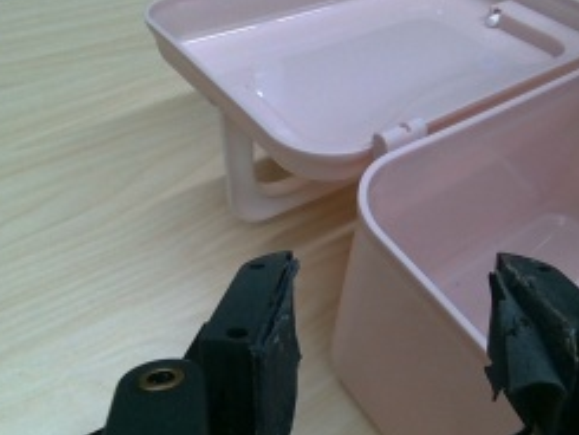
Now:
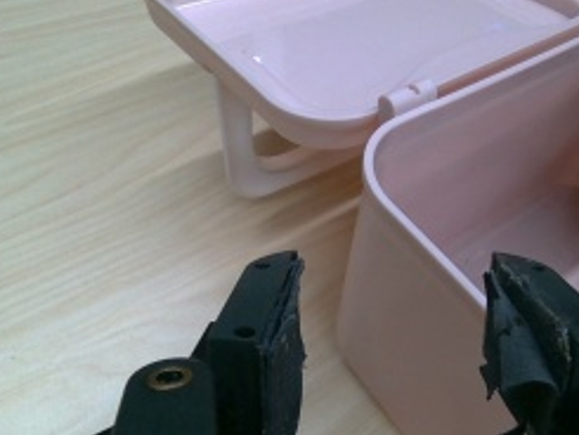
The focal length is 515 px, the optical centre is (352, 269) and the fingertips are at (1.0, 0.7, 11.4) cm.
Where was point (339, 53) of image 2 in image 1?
[335, 88]
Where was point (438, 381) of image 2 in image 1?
[429, 398]
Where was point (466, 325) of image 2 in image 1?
[454, 345]
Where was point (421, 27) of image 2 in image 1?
[414, 64]
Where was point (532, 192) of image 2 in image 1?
[519, 220]
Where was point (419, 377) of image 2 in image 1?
[411, 394]
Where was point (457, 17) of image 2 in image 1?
[448, 55]
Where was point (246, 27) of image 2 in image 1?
[249, 60]
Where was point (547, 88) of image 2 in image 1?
[530, 125]
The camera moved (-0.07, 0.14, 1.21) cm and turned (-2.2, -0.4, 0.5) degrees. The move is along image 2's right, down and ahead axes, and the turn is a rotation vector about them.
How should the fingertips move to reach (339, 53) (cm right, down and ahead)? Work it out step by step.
Match in image 1: (335, 88)
Lens distortion: small
Without the rotation = (335, 88) rotated by (2.2, 0.4, -0.5) degrees = (337, 66)
Shift in y = 66 - 53 = 13 px
Pixels from centre = 66 - 269 = -203 px
Depth = (focal length * move down - pixels from centre * move ahead) / shift = (515 * 0.14 - (-203) * 1.21) / 13 = (72.1 - (-245.63)) / 13 = 317.73 / 13 = 24.4 cm
Right of the camera = (x - centre x) * depth / focal length = (339 - 352) * 24.4 / 515 = -0.6 cm
Down from the camera = (y - centre y) * depth / focal length = (53 - 269) * 24.4 / 515 = -10.2 cm
Offset = (right, down, depth) - fingertips = (-0.6, -10.2, 24.4) - (1.0, 0.7, 11.4) = (-1.6, -10.9, 13.0) cm
Between the fingers? no
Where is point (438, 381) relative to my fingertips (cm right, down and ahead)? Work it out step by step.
Match in image 1: (429, 398)
Lens distortion: small
Without the rotation = (429, 398) rotated by (2.2, 0.4, -0.5) degrees = (433, 377)
Shift in x = 433 - 438 = -5 px, too small to triangulate
Estimated depth ≈ 17.7 cm
Right of the camera = (x - centre x) * depth / focal length = (438 - 352) * 17.7 / 515 = 3.0 cm
Down from the camera = (y - centre y) * depth / focal length = (381 - 269) * 17.7 / 515 = 3.8 cm
Offset = (right, down, depth) - fingertips = (3.0, 3.8, 17.7) - (1.0, 0.7, 11.4) = (2.0, 3.1, 6.3) cm
Between the fingers? no
